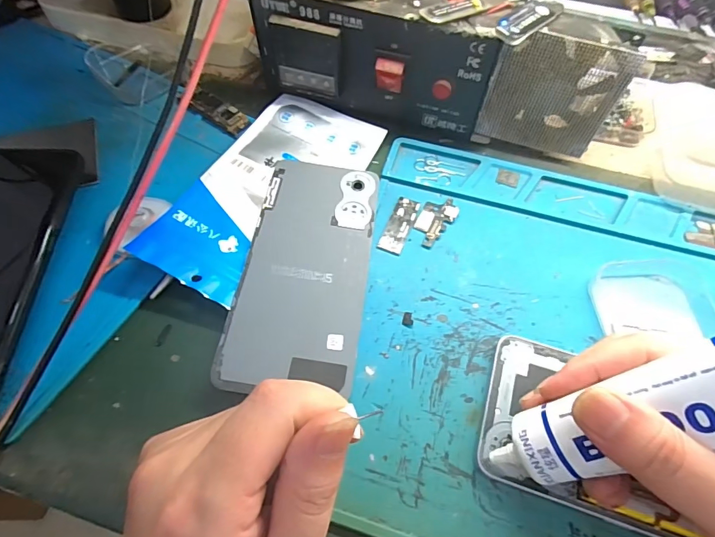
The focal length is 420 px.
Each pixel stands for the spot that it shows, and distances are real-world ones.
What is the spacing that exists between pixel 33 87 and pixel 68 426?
0.264 metres

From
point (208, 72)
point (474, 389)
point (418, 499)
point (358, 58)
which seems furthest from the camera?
point (208, 72)

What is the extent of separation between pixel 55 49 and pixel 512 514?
0.463 metres

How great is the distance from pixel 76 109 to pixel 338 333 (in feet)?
0.862

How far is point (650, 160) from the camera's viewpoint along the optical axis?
0.307m

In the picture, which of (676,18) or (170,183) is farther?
(676,18)

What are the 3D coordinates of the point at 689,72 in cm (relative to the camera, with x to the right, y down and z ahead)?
(28.5, -16.8, 35.3)

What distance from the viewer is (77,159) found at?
27.3cm

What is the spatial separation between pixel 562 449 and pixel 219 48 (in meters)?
0.363

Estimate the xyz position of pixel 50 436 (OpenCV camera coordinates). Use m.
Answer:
(-0.151, 0.083, 0.212)

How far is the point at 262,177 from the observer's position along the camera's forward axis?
0.934 ft

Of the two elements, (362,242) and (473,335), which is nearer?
(473,335)

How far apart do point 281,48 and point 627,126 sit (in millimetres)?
267

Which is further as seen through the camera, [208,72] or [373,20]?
[208,72]

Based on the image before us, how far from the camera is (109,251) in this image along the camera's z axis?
21.6cm

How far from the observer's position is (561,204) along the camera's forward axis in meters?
0.287

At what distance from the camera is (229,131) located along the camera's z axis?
313mm

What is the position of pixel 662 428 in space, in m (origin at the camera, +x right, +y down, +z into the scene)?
(0.103, 0.054, 0.140)

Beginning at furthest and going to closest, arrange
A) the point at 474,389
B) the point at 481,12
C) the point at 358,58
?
the point at 358,58 > the point at 481,12 > the point at 474,389

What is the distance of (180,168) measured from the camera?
0.289 meters

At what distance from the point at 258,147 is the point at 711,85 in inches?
15.19

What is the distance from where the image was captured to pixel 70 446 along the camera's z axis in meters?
0.212

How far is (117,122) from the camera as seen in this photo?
0.316m
